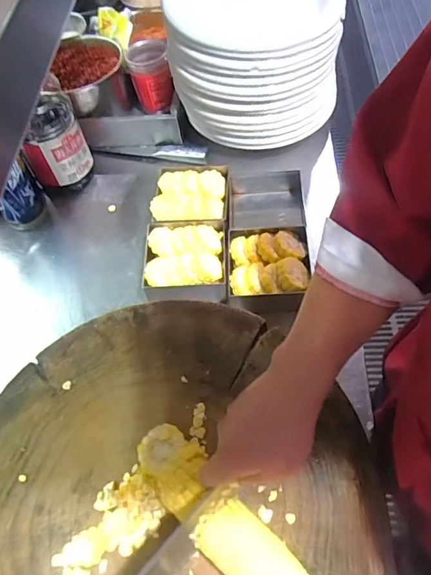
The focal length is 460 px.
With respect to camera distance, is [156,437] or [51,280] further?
[51,280]

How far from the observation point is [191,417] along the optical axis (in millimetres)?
557

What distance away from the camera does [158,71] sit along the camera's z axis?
91.1cm

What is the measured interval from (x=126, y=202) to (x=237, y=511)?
0.593 m

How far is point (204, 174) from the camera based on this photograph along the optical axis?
2.634 feet

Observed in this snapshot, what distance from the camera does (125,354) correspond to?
0.598 metres

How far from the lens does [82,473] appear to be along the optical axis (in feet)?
1.788

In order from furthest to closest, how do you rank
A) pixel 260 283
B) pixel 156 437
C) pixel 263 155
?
pixel 263 155 > pixel 260 283 > pixel 156 437

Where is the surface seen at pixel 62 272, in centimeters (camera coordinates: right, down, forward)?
(-25.4, -2.8, 78.6)

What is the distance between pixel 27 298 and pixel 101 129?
355 millimetres

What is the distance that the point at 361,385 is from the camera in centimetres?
62.7

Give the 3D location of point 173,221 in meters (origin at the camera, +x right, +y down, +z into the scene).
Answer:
(-0.067, -0.109, 0.752)

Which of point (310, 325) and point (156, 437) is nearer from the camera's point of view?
point (310, 325)

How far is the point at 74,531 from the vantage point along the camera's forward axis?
51.4 centimetres

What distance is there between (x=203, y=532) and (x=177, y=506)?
0.121 feet

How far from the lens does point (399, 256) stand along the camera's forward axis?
1.282 ft

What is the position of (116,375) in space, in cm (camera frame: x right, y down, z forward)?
(-12.2, 10.8, 58.9)

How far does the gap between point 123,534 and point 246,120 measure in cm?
63.6

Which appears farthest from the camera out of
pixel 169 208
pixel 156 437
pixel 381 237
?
pixel 169 208

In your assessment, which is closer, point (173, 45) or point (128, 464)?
point (128, 464)

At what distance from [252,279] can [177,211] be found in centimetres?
18.5

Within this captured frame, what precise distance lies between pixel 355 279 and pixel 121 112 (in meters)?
0.743

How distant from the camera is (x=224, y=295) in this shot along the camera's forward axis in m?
0.716
